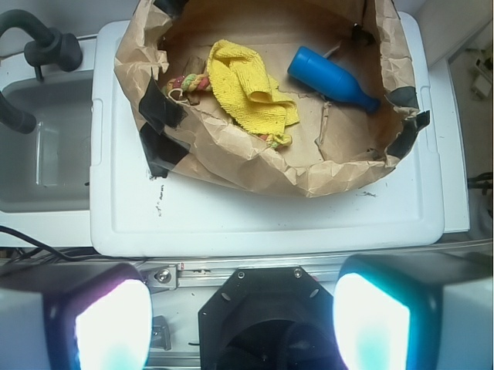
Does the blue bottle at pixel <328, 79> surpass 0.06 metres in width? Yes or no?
no
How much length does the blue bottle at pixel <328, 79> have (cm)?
10.6 centimetres
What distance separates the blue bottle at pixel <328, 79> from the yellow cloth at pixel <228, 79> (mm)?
105 millimetres
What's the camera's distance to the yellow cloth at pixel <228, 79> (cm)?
26.5 centimetres
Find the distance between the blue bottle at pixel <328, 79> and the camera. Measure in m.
0.263 metres
